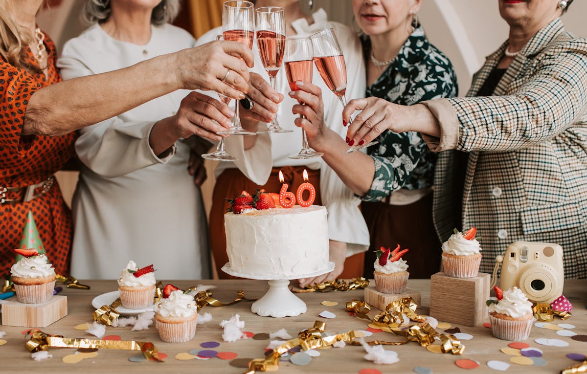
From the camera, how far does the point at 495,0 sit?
10.9 ft

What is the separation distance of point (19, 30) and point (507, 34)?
2745 millimetres

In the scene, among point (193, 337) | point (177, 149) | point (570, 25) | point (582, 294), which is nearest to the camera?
point (193, 337)

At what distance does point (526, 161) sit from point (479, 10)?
76.7 inches

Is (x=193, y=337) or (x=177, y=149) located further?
(x=177, y=149)

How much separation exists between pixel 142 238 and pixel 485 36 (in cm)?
248

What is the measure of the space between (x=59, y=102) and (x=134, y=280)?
0.52 meters

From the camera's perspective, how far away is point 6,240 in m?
1.89

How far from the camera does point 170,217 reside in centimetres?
227

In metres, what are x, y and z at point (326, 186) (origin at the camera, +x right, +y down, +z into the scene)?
(0.12, 0.00, 2.04)

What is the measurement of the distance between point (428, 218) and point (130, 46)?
1401 millimetres

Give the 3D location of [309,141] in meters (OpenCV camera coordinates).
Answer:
(0.05, -0.15, 1.75)

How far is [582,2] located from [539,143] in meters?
1.51

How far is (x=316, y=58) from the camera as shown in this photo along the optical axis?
1416mm

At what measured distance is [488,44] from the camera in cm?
341

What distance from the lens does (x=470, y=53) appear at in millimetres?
3387

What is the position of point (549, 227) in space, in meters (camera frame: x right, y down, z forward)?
(0.87, 0.14, 1.83)

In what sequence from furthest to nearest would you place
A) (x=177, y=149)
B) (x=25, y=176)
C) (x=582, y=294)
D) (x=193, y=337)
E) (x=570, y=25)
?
1. (x=570, y=25)
2. (x=177, y=149)
3. (x=25, y=176)
4. (x=582, y=294)
5. (x=193, y=337)

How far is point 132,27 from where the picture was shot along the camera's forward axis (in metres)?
2.23

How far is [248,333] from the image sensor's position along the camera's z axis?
1.29 m

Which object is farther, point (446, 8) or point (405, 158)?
point (446, 8)

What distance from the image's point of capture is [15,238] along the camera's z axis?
1.90m

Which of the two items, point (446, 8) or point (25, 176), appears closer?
point (25, 176)
